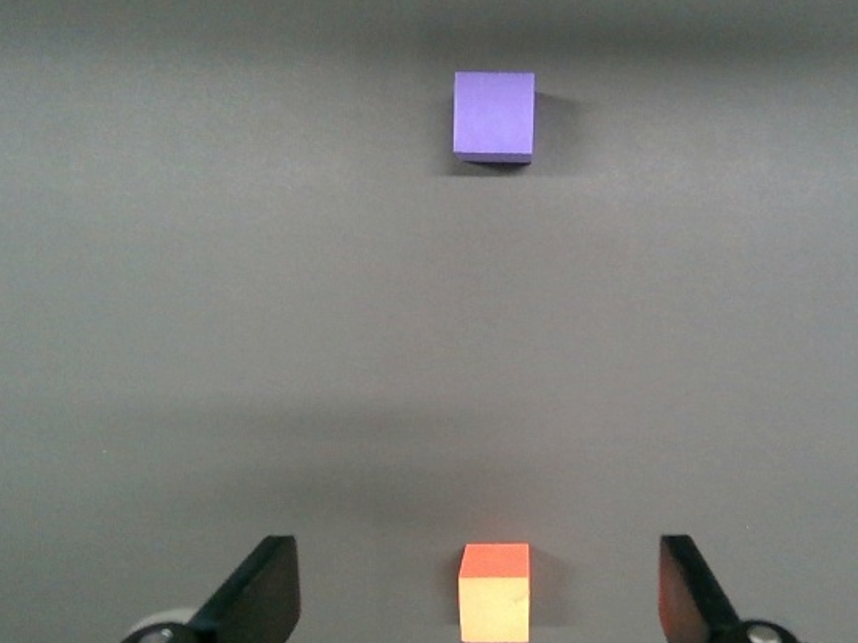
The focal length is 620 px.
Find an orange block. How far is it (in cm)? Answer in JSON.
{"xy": [495, 594], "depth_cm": 53.5}
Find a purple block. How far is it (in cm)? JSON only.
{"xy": [494, 116], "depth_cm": 47.3}
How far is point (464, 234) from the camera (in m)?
0.541
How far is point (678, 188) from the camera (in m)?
0.526
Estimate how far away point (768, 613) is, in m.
0.589
